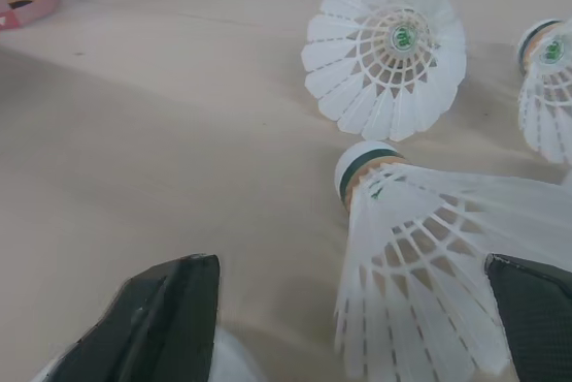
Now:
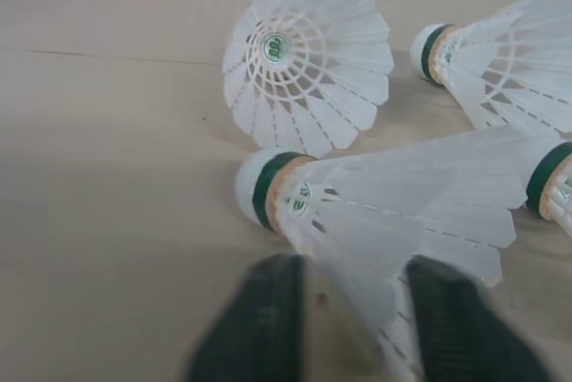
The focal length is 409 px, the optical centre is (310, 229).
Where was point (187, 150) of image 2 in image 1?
[472, 145]
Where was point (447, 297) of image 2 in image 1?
on the gripper
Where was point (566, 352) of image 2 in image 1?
out of view
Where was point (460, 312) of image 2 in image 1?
on the gripper
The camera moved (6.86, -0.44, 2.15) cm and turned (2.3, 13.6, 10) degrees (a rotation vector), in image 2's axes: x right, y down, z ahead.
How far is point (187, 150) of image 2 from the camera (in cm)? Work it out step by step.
Same point in image 1: (472, 145)
Lens distortion: small
Without the rotation = (472, 145) rotated by (-2.3, -13.6, -10) degrees = (353, 149)
Shift in x = 353 - 187 = 166 px
Pixels from centre = 353 - 310 = 43 px
Depth = (focal length * move right - pixels from centre * move ahead) / shift = (409 * 6.86 - 43 * 2.15) / 166 = (2805.74 - 92.45) / 166 = 2713.29 / 166 = 16.3 cm
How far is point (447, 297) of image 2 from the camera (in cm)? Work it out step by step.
Same point in image 1: it moves with the camera, so can't triangulate
Estimated depth ≈ 7.8 cm
